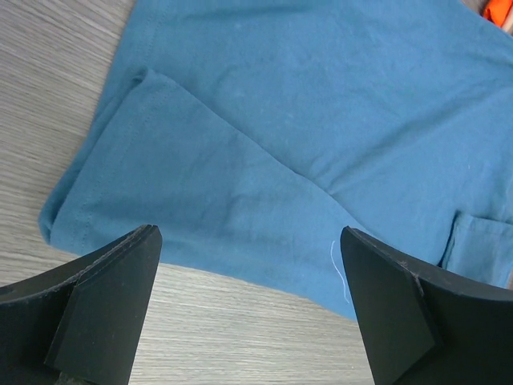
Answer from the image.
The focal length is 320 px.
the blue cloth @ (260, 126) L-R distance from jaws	0.3 in to the right.
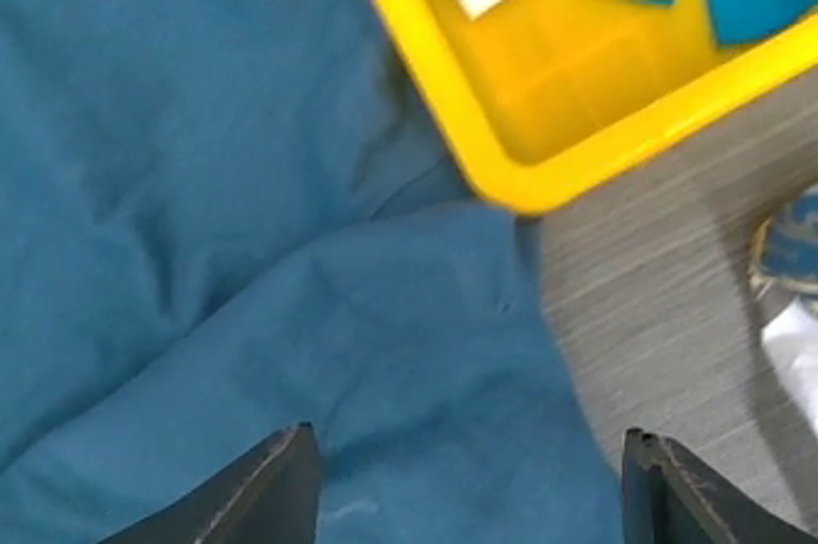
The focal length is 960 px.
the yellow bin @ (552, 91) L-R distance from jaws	0.9 in to the right.
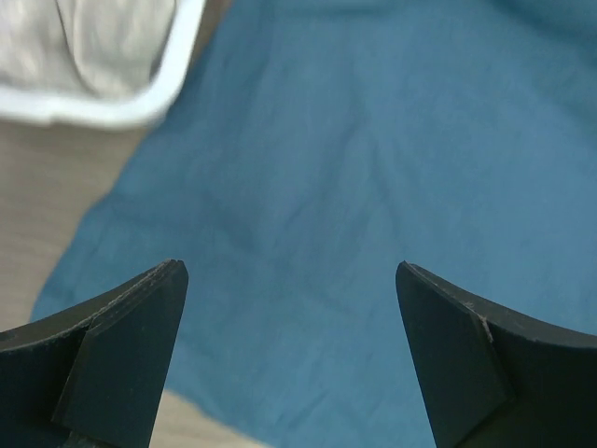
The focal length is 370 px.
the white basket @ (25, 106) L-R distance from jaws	5.3 in to the left.
